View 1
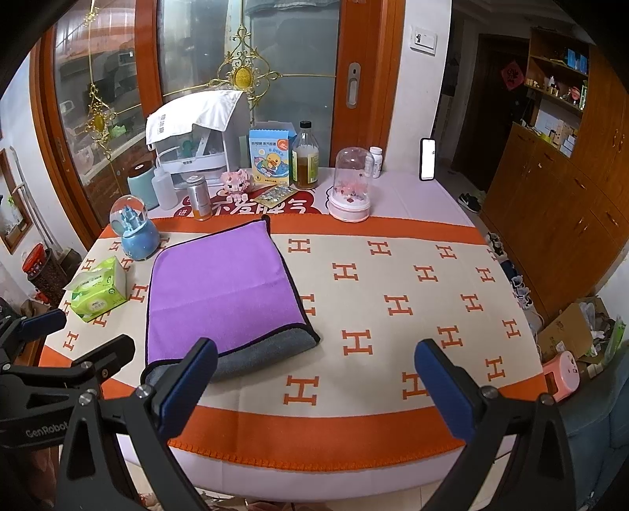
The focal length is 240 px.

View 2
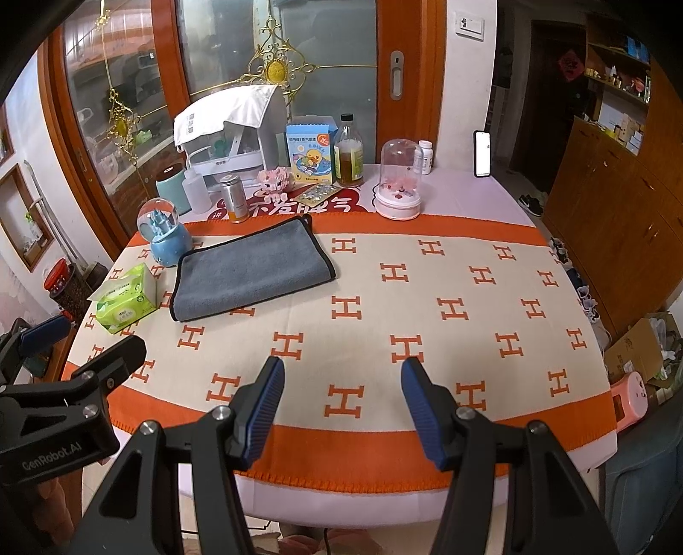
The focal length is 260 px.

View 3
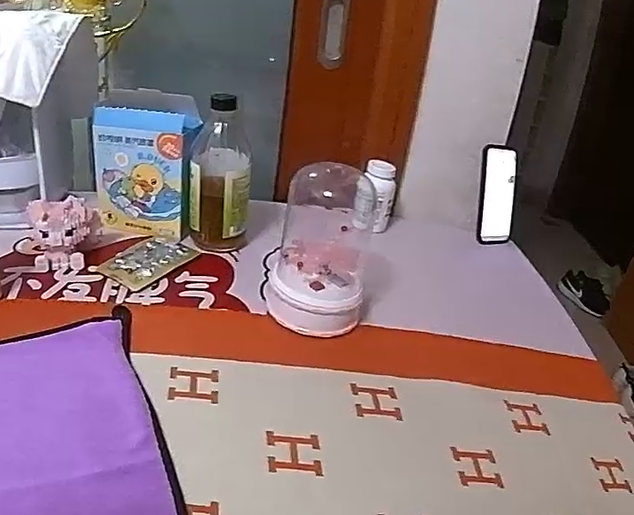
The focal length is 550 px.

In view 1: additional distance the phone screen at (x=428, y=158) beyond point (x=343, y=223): 16.1 cm
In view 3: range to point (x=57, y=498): 34.5 cm
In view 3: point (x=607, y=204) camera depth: 288.4 cm
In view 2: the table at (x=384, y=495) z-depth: 23.9 cm
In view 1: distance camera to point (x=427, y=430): 26.9 cm
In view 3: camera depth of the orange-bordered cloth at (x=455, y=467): 46.0 cm
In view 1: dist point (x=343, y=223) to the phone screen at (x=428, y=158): 47.5 cm
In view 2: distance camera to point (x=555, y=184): 154.7 cm
